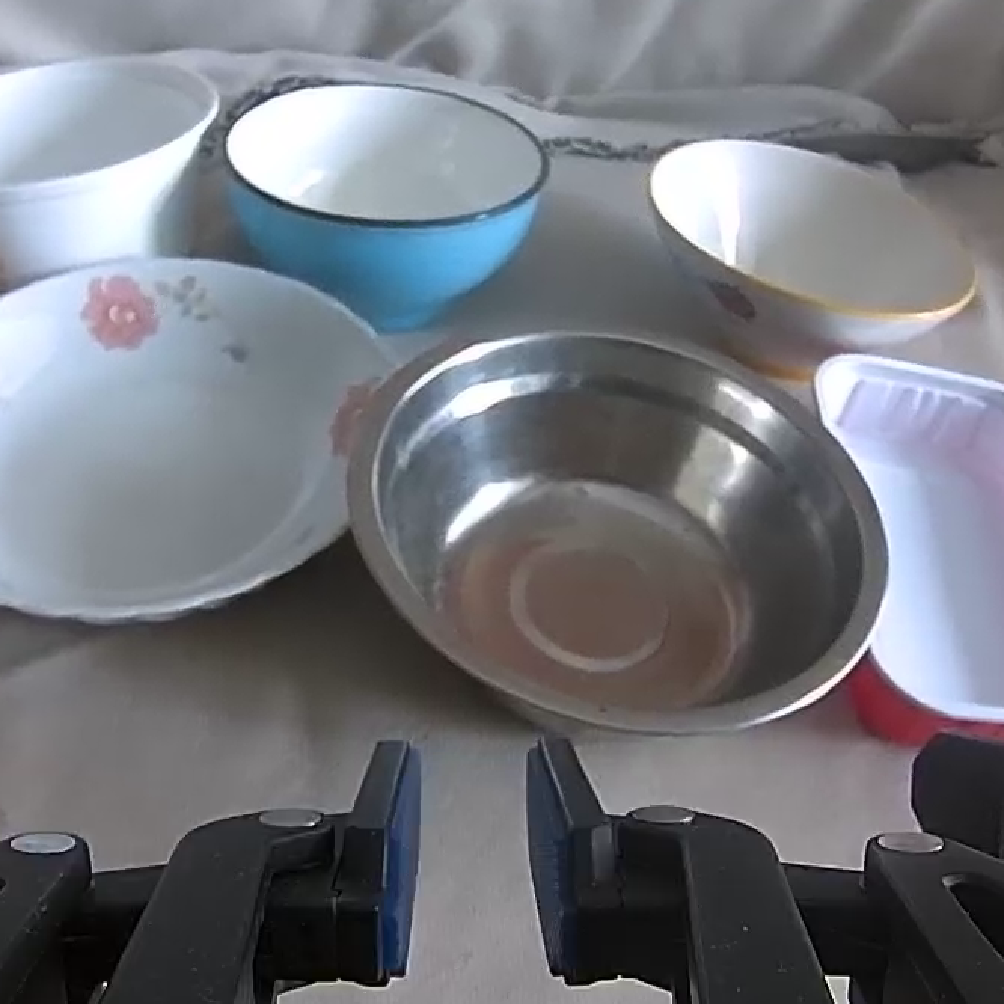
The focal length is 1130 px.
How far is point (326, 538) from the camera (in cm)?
33.6
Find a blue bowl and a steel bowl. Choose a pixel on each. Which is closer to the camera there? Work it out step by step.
Blue bowl: at (368, 235), depth ≈ 41.8 cm
Steel bowl: at (627, 535), depth ≈ 36.7 cm
Comparison: 36.7 < 41.8
Closer to the camera: steel bowl
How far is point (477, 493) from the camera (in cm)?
35.9
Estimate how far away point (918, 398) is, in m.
0.420
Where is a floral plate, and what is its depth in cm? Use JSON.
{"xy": [125, 440], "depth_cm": 40.6}
